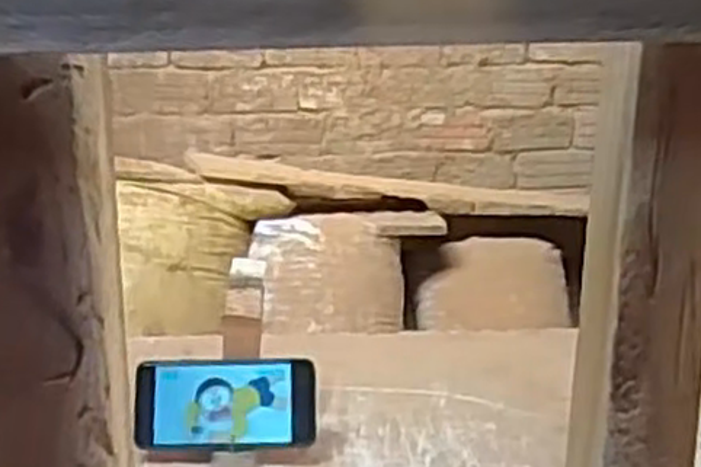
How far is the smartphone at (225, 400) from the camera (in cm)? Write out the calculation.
Edge pixels: (134, 406), (316, 406)
Real span parallel to the image plane ≈ 16.7 cm
Span in pixels = 316 - 134 = 182 px
Focal length ≈ 1030 px
Distance = focal length × real span / span in pixels = 1030 × 16.7 / 182 = 94.5 cm
